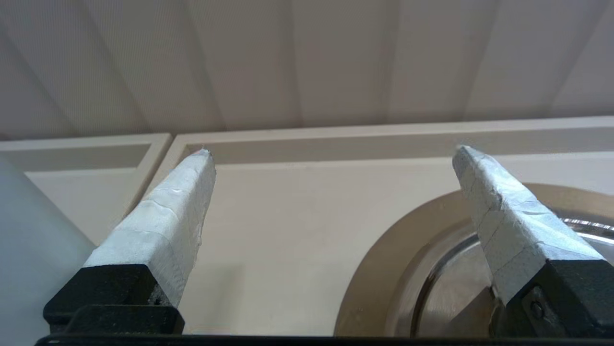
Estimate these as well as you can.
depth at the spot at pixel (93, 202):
30.4 centimetres
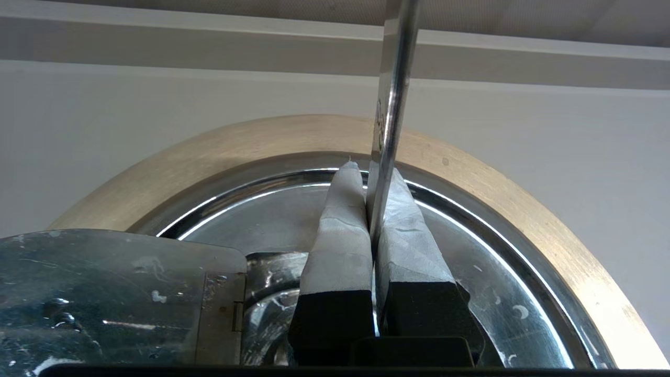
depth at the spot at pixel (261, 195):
18.2 centimetres
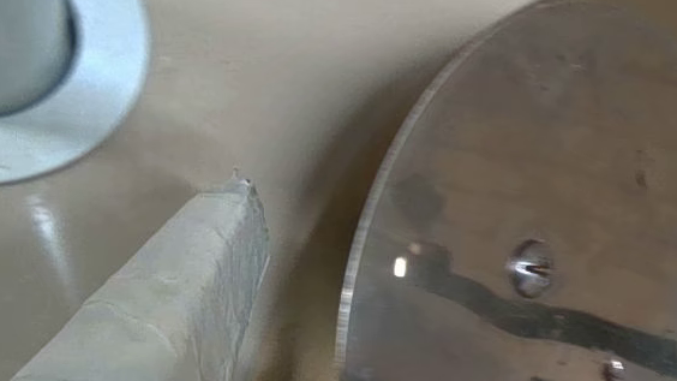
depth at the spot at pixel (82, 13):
17.4 centimetres
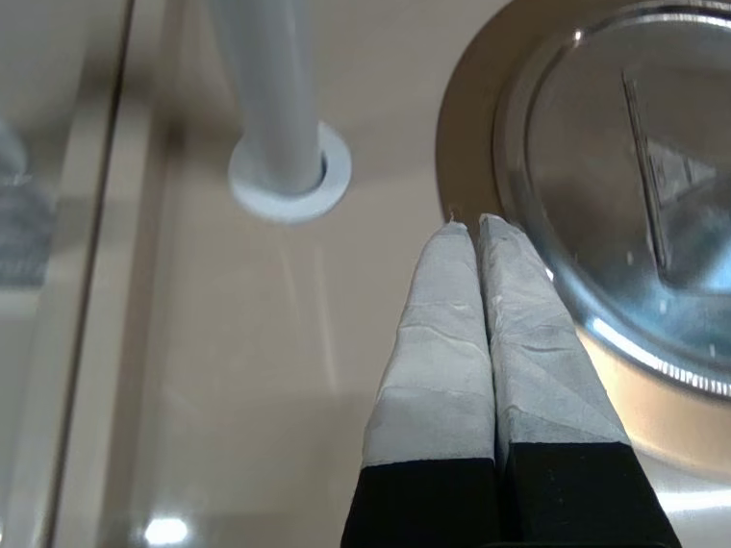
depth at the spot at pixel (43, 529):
23.1 centimetres
